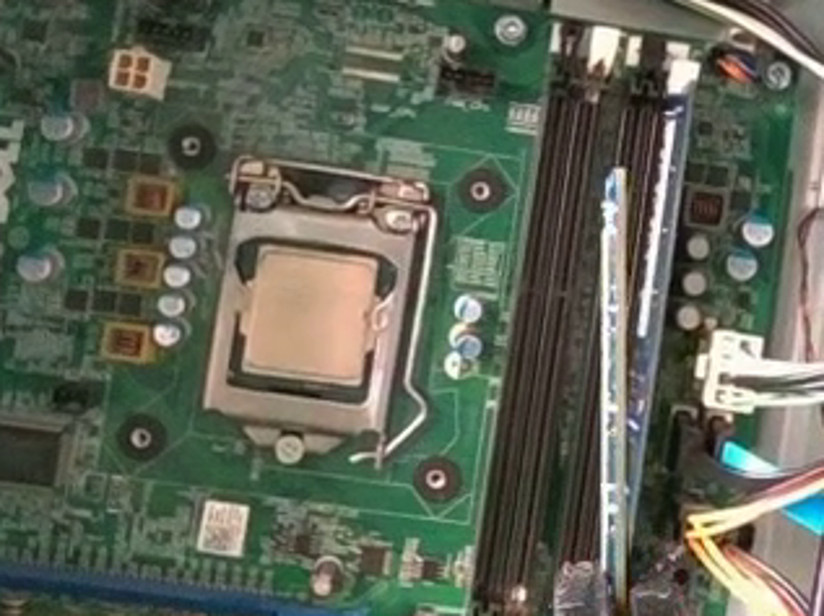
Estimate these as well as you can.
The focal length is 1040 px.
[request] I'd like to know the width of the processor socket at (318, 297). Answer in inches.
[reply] 1.9 in
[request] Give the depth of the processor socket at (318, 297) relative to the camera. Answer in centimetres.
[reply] 26.2 cm
